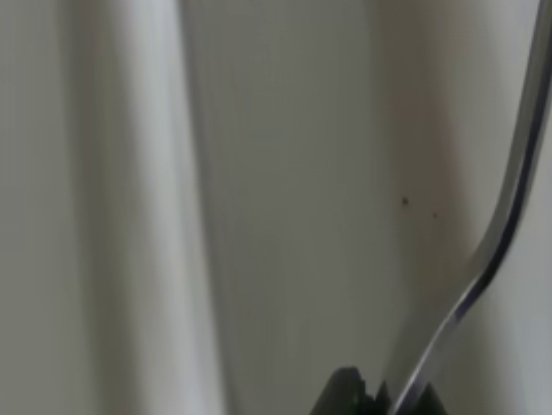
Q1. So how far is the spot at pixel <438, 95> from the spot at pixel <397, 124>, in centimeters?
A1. 1.1 centimeters

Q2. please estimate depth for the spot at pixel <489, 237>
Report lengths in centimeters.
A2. 13.4 centimeters

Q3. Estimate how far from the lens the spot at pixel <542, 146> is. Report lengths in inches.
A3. 4.9 inches

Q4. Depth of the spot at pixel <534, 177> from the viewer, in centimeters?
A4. 12.7 centimeters

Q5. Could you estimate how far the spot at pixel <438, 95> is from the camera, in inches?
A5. 5.4 inches

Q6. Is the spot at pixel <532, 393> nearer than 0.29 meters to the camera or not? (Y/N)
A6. Y

